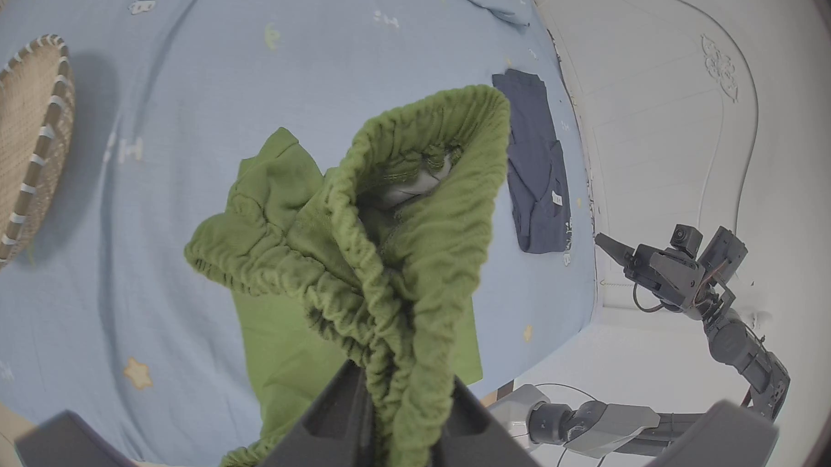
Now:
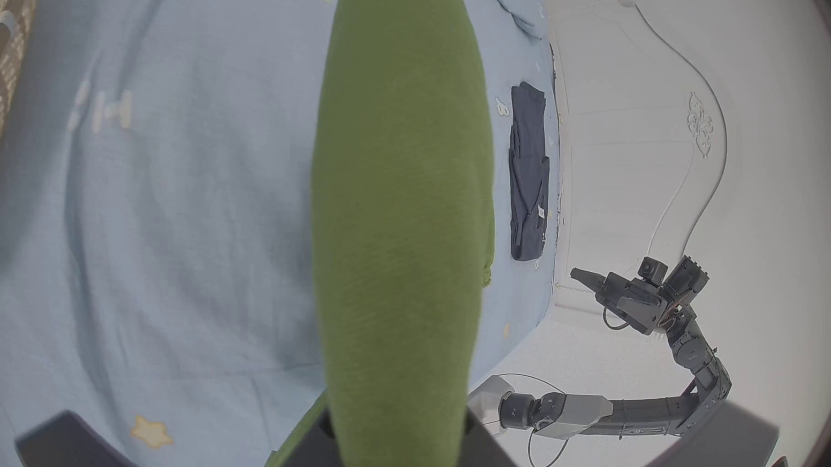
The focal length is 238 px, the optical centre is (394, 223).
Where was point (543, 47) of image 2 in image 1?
[539, 34]
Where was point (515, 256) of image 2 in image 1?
[524, 248]
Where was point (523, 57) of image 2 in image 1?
[510, 47]
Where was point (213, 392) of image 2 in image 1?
[190, 346]
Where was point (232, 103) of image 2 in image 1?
[205, 136]
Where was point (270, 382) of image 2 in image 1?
[234, 345]
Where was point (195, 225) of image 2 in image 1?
[182, 217]
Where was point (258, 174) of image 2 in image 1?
[224, 181]
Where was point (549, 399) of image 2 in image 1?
[587, 410]
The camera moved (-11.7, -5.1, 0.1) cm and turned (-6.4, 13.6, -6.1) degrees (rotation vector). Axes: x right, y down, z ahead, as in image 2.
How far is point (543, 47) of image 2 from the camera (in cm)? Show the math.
In image 1: (539, 34)
Lens distortion: too large to triangulate
Estimated depth ≈ 68.1 cm
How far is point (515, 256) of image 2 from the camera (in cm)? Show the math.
In image 1: (524, 248)
Lens distortion: too large to triangulate
Estimated depth ≈ 47.3 cm
